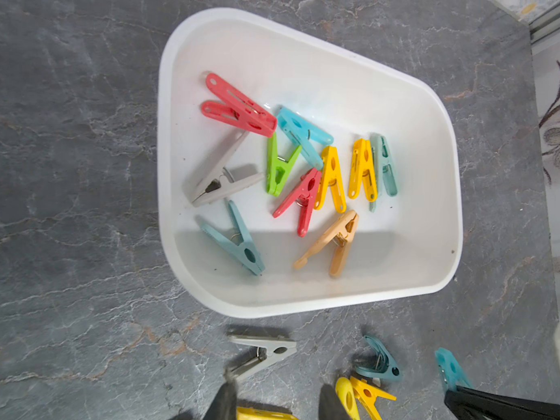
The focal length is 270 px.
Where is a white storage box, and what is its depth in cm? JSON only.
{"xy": [348, 93], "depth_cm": 22.4}
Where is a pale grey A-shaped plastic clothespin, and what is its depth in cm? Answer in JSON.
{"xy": [275, 349], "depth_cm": 20.7}
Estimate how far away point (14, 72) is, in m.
0.158
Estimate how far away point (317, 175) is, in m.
0.232
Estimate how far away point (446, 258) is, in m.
0.233
